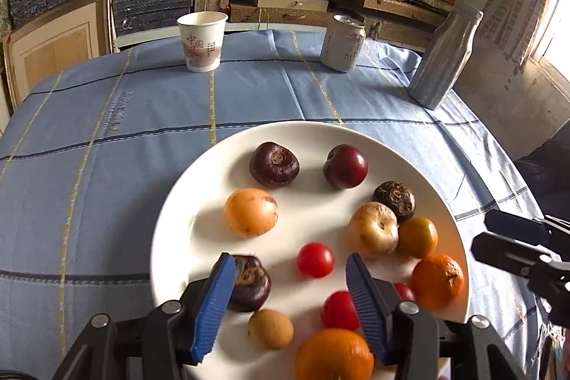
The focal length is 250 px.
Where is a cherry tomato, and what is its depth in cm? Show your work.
Position in the image: (315, 260)
Endpoints: (296, 260), (334, 260)
Apparent size = 334 − 296 = 38 px
True size ≈ 2.7 cm
Depth = focal length × true size / apparent size = 250 × 2.7 / 38 = 17.8 cm
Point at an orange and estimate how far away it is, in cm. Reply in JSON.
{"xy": [333, 360], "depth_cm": 11.5}
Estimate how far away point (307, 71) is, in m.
0.374
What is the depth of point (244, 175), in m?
0.219
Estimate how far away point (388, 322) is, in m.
0.071
